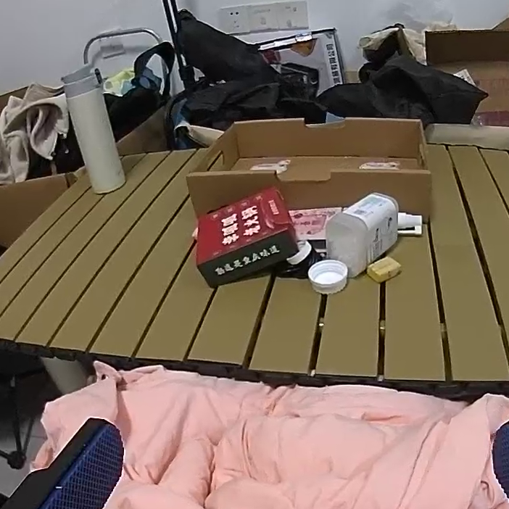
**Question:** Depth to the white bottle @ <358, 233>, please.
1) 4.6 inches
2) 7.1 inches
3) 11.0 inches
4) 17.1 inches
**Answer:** 4)

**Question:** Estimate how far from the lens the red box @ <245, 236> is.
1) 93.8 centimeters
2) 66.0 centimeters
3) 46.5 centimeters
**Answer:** 3)

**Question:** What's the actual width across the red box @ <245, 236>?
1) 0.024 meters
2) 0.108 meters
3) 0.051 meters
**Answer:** 2)

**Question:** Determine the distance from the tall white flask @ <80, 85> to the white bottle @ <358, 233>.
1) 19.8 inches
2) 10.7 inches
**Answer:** 1)

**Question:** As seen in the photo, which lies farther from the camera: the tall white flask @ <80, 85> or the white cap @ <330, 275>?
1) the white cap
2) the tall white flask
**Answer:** 2)

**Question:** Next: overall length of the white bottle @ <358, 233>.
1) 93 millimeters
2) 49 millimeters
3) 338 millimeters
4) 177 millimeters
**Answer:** 1)

